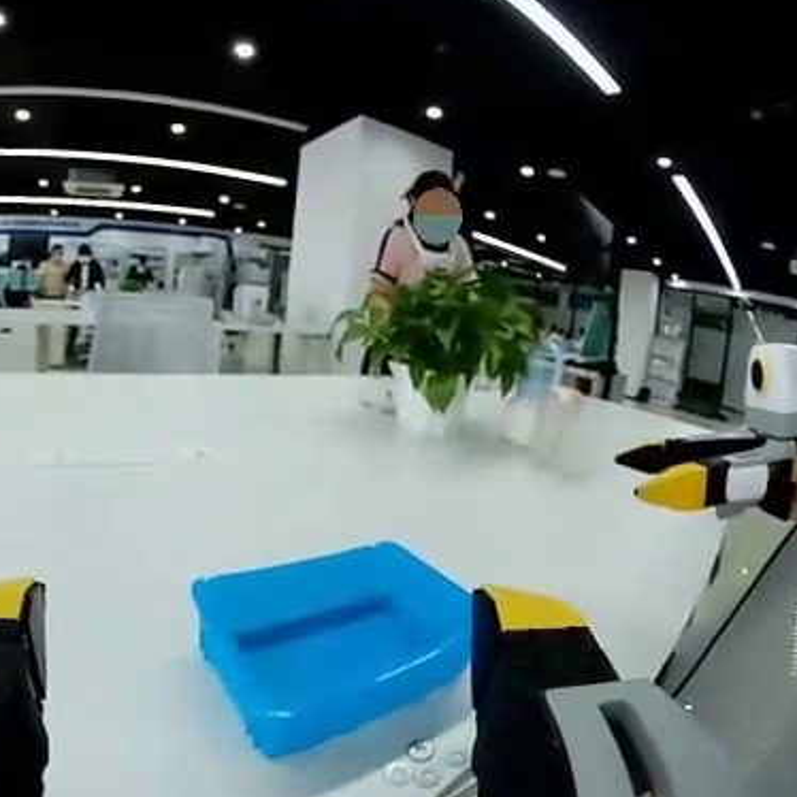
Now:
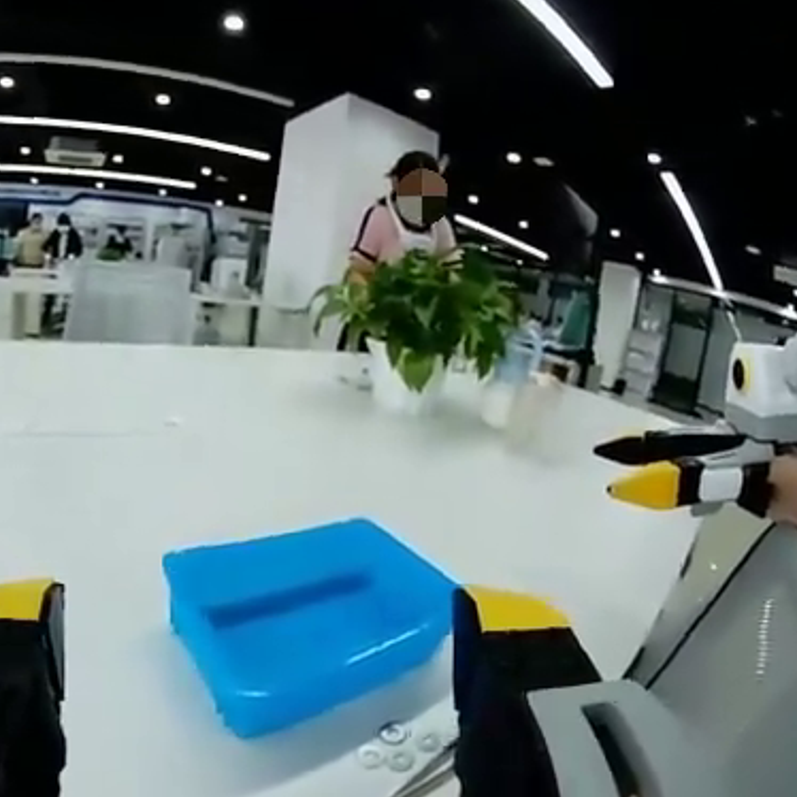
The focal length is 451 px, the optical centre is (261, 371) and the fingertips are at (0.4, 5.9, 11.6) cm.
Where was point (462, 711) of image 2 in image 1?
[479, 709]
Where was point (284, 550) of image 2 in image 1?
[311, 575]
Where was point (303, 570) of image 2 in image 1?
[331, 593]
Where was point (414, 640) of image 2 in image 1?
[440, 659]
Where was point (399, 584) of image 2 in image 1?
[426, 605]
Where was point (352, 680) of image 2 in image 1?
[379, 699]
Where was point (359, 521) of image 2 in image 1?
[386, 544]
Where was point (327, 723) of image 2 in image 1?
[354, 741]
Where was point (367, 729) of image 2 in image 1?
[395, 747]
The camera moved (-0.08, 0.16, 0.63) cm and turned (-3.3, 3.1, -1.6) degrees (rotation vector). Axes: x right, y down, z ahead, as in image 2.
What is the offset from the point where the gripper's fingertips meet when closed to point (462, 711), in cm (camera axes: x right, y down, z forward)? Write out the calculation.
In image 1: (479, 709)
Lens distortion: too large to triangulate
Depth ≈ 6.5 cm
Right of the camera ≈ 4.1 cm
Down from the camera ≈ 6.9 cm
From the fingertips = (right, down, depth) − fingertips = (4.1, 6.9, 6.5) − (0.4, 5.9, 11.6) = (3.7, 1.0, -5.1) cm
Would closing now pinch that exact spot? no
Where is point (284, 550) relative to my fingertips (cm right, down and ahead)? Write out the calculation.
In image 1: (311, 575)
Lens distortion: too large to triangulate
Depth ≈ 30.0 cm
Right of the camera ≈ 1.6 cm
Down from the camera ≈ 12.6 cm
From the fingertips = (right, down, depth) − fingertips = (1.6, 12.6, 30.0) − (0.4, 5.9, 11.6) = (1.2, 6.7, 18.4) cm
Would closing now pinch that exact spot? no
